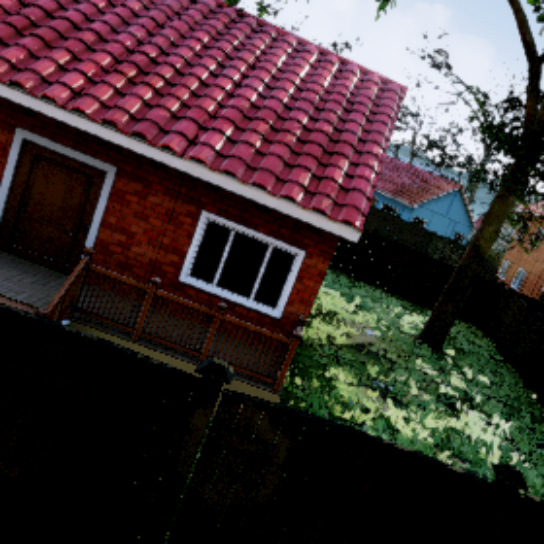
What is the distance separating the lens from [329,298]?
2213cm

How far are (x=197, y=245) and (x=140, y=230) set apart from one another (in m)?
1.04

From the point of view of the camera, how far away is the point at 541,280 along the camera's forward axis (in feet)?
118

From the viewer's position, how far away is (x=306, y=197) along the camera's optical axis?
37.6 ft

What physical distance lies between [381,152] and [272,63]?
3283 mm

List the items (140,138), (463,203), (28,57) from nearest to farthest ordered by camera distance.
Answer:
(140,138) → (28,57) → (463,203)

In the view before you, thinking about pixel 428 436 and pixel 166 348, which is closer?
pixel 166 348

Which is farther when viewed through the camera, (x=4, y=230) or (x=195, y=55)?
(x=195, y=55)

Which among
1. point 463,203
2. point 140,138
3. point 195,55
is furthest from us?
point 463,203

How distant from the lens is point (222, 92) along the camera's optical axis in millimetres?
13096

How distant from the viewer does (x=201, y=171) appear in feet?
37.4

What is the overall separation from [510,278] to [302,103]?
32.8 metres

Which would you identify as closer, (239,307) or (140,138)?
(140,138)

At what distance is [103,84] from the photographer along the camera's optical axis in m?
12.1

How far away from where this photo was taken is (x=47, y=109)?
11.6m

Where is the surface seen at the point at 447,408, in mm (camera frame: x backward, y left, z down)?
(-15351, -4591, 3565)

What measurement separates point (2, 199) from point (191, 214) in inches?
129

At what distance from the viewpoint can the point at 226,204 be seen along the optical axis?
1208 centimetres

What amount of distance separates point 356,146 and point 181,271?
4377 millimetres

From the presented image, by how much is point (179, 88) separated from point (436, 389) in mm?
9715

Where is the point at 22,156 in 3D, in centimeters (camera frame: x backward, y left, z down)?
(-1243, 423, -197)

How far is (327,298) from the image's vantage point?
22146mm

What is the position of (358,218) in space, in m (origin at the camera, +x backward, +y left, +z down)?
(-11.33, -1.64, -0.95)
